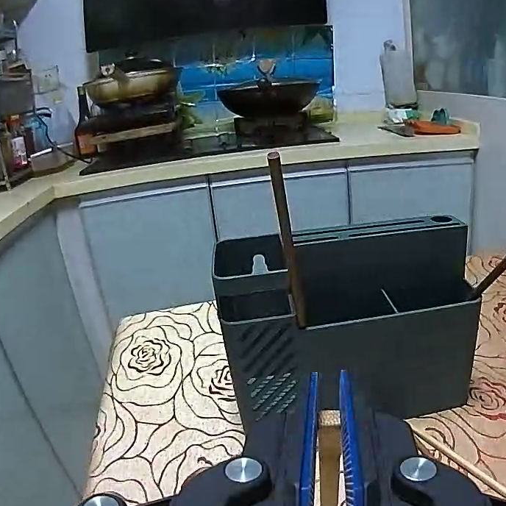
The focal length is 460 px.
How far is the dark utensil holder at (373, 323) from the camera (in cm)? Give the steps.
Physical size ≈ 20.2 cm
Edges: (223, 338), (478, 310)
Size in pixels = sqrt((478 - 223)^2 + (338 - 310)^2) = 257 px
Distance from the camera = focal length * physical size / size in pixels = 460 * 20.2 / 257 = 36.2 cm
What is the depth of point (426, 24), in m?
1.408
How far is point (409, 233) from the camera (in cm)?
36.3
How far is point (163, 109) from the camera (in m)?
1.168
